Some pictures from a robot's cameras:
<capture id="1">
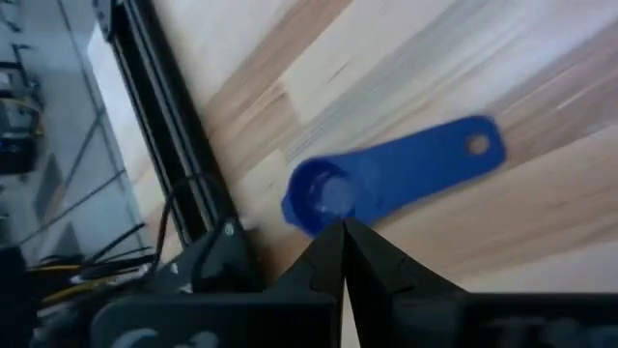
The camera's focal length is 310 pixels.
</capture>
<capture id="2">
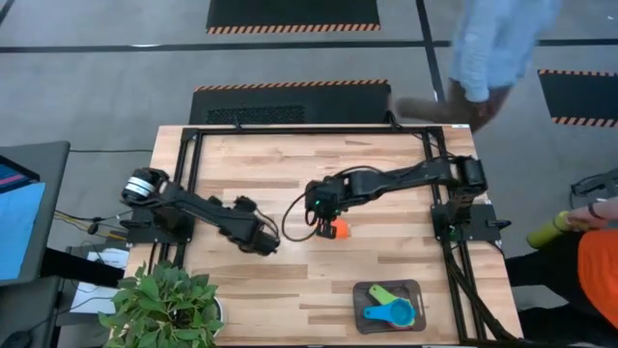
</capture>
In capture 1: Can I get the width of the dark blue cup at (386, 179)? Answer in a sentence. Edge to edge, the dark blue cup at (386, 179) spans 3.6cm.
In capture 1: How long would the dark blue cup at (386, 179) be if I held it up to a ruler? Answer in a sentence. The longest visible dimension of the dark blue cup at (386, 179) is 13.6cm.
